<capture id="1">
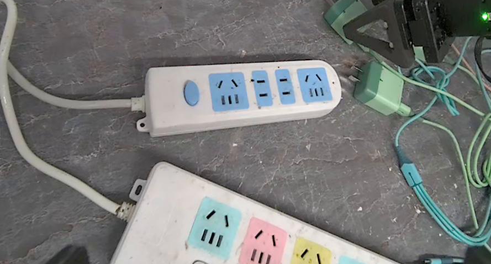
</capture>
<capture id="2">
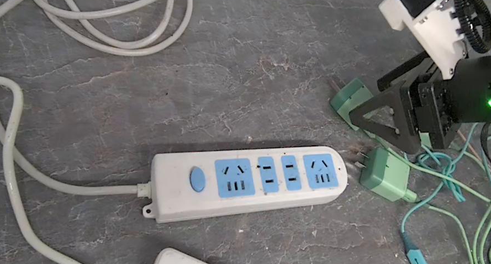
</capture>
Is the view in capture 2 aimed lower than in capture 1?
No
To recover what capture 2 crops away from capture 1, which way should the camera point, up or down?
Down
